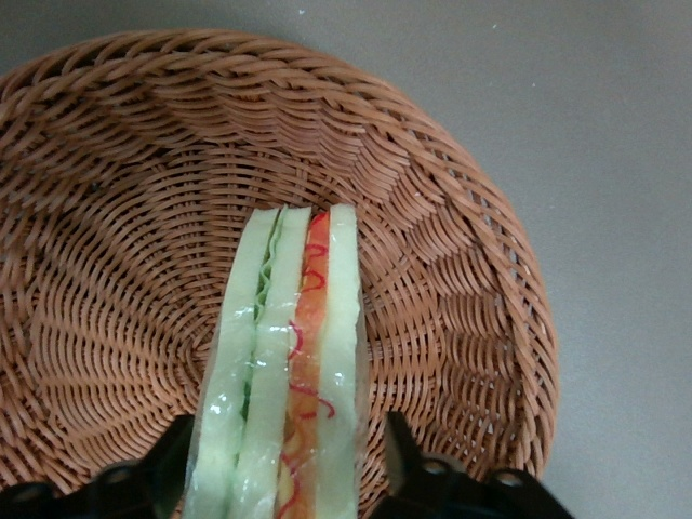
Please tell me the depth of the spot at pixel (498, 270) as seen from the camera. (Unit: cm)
16.4 centimeters
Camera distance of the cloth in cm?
I can't see the cloth here.
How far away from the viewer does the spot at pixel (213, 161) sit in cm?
19.8 centimeters
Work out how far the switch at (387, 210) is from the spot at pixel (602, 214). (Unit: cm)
This image doesn't seem to have a switch in it.
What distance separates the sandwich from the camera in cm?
14.0 centimeters
